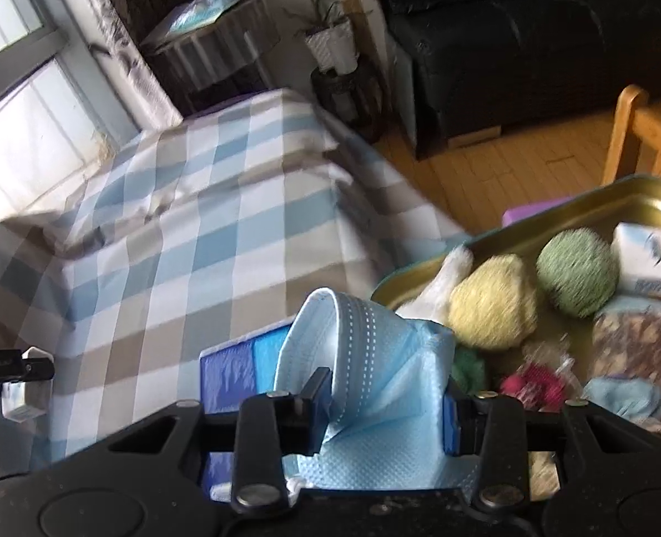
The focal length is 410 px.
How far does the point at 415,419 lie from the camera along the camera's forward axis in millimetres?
115

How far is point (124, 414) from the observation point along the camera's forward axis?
380mm

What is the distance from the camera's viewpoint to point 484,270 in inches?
9.77

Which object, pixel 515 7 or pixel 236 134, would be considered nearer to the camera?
pixel 236 134

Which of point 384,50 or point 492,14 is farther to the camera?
point 384,50

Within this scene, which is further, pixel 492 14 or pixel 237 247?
pixel 492 14

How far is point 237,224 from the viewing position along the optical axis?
1.640 ft

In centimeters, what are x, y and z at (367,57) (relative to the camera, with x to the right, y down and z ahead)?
(9.0, -60.1, 107.3)

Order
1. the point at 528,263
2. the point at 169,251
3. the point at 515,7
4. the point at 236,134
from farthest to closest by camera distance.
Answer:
the point at 515,7 → the point at 236,134 → the point at 169,251 → the point at 528,263

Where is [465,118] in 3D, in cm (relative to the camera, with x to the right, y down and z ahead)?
(34.2, -39.1, 98.4)

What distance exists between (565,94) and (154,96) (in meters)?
1.069

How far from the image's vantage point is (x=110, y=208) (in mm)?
651

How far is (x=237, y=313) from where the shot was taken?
1.333 feet

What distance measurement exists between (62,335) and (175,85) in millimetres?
658

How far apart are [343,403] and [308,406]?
0.072ft

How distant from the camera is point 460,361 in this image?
23.6cm

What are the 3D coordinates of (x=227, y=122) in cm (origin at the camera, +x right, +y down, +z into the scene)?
(-19.4, -26.6, 71.6)

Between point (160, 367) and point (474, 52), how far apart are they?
89.1 cm

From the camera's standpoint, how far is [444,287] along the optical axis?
0.870 ft

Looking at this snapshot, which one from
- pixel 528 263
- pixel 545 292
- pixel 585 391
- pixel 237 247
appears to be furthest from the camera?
pixel 237 247

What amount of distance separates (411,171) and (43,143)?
1.380 meters

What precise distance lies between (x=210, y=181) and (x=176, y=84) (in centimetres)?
47.0

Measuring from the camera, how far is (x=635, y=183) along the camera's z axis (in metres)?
0.288
